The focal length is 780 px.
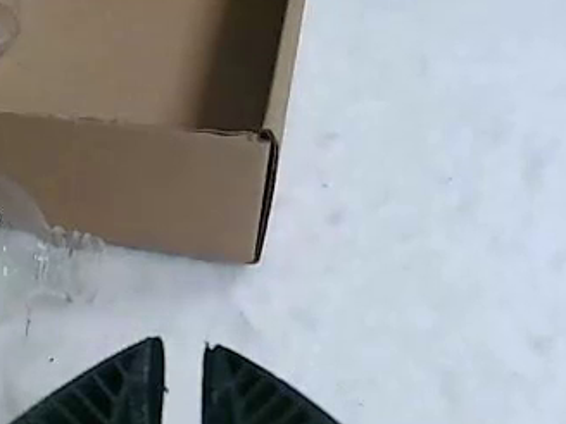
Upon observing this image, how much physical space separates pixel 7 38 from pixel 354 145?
0.418ft

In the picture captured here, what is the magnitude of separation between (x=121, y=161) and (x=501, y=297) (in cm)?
11.7

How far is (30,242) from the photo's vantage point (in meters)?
0.225

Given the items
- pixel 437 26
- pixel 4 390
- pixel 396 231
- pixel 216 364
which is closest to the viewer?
pixel 216 364

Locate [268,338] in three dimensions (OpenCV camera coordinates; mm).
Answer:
(-4, 35, 215)

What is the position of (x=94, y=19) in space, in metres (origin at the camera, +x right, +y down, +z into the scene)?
(-0.070, -0.071, 0.289)

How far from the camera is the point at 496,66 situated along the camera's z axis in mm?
301

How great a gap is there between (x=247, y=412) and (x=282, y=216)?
13.1cm

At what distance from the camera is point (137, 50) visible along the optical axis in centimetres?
28.2

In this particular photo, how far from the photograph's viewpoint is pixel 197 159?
0.190 meters

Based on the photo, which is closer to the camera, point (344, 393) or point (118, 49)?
point (344, 393)

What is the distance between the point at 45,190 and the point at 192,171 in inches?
1.75

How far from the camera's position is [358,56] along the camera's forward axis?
0.297m

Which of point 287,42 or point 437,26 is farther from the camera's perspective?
point 437,26

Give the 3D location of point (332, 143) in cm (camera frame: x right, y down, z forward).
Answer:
(1.6, -2.3, 26.6)

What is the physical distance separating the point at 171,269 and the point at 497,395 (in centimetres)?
9.7

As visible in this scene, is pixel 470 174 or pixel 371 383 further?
pixel 470 174

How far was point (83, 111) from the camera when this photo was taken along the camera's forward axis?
25.9 centimetres

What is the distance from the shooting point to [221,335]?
214mm

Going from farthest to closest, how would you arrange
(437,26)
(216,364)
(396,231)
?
(437,26), (396,231), (216,364)

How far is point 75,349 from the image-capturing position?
0.676ft

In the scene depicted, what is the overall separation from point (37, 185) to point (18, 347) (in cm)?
4.4

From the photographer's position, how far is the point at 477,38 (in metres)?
0.310
